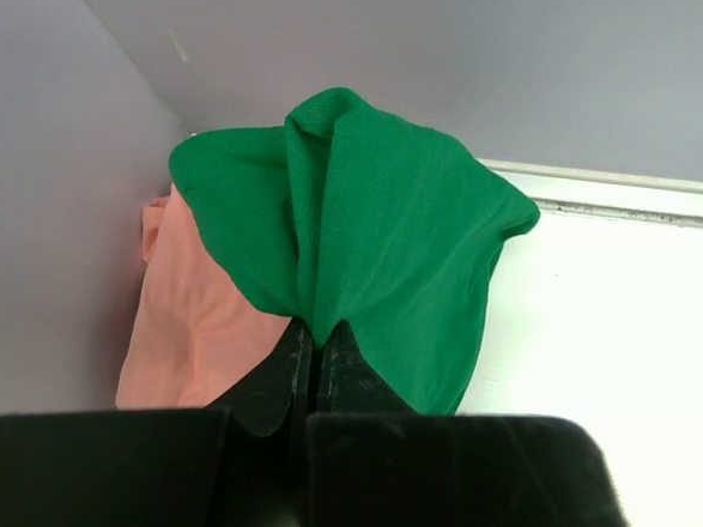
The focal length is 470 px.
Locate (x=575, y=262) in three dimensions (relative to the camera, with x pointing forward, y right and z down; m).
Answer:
(0.371, 0.176, 0.000)

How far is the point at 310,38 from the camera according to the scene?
280mm

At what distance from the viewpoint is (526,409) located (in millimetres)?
349

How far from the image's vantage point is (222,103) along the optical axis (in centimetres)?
36.9

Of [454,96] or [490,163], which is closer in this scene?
[454,96]

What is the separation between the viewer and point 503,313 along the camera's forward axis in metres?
0.36

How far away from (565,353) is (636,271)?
87 mm

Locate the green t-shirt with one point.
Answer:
[376, 217]

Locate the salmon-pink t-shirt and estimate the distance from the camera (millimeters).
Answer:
[186, 325], 336 millimeters

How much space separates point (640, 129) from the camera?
1.065ft

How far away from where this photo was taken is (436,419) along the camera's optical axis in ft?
0.11

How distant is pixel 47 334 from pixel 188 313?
90 mm

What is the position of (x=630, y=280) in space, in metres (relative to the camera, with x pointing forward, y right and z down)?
(0.366, 0.217, 0.014)

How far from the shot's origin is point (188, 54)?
1.019ft

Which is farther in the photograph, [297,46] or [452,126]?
[452,126]

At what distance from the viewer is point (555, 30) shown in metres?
0.25

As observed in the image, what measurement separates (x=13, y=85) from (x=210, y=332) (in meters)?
0.19

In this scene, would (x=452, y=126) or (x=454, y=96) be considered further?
(x=452, y=126)

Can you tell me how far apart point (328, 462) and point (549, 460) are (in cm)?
1.5
